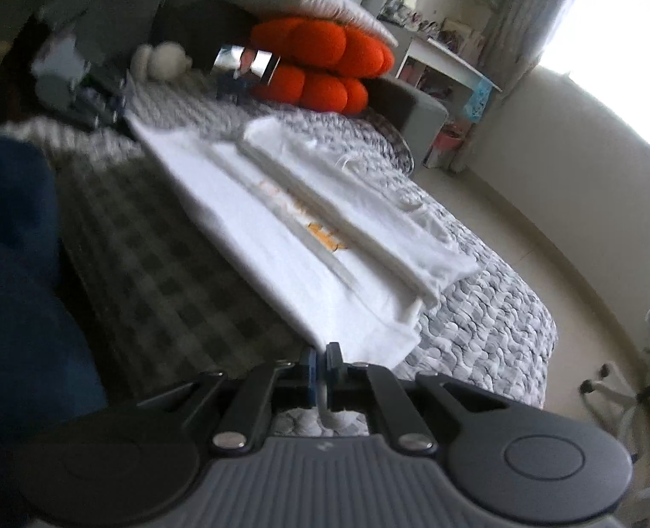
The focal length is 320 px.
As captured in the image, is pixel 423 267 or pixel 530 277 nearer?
pixel 423 267

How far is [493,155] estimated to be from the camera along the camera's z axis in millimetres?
1881

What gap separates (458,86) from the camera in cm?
156.1

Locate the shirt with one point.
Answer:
(278, 246)

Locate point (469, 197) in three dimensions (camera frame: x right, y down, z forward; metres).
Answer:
(0.926, -0.433, 1.854)

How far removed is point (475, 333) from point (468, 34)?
6.719ft

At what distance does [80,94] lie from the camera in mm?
198

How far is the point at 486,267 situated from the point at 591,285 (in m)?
1.867

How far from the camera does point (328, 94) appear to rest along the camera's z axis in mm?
652

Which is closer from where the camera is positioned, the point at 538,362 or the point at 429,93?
the point at 538,362

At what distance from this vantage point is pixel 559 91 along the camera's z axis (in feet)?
4.539

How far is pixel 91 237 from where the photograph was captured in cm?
25.9

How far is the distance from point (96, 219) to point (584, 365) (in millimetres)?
1724

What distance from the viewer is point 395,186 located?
50.4 centimetres

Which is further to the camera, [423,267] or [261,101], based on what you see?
[261,101]

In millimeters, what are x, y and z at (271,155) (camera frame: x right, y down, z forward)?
(-64, -132, 365)

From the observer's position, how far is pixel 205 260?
266mm

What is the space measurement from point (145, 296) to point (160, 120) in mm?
397
